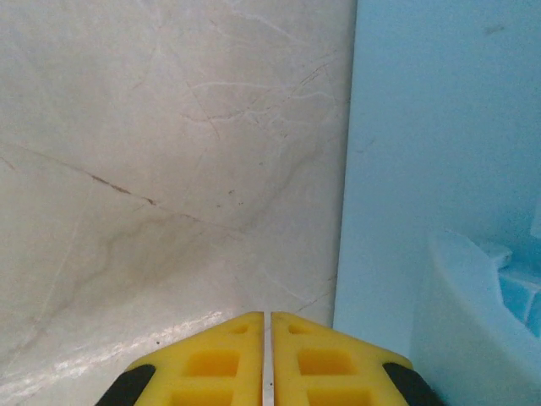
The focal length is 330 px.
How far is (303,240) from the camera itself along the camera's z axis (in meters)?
0.13

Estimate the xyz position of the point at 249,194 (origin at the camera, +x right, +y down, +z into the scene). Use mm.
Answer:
(-5, -3, 107)

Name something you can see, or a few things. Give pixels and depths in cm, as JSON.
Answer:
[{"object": "counter", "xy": [127, 169], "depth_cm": 8.5}]

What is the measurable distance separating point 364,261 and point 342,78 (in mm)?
66

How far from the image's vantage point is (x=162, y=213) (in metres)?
0.09

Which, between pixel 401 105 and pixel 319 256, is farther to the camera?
pixel 319 256

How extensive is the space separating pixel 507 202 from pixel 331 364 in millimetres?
55

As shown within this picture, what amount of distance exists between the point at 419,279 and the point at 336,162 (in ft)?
0.16

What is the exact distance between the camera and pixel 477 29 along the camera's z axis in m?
0.08

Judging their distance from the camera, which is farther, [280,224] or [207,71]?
[280,224]

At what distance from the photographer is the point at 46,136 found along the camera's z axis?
74 mm

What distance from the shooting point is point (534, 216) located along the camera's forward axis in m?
0.07

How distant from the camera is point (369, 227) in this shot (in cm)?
11.7

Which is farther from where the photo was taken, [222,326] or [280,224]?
[280,224]

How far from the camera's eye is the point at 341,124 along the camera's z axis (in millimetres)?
120

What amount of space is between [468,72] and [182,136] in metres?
0.07

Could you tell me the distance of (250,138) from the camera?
0.10m

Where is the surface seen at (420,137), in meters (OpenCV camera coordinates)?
(0.044, -0.019, 0.094)
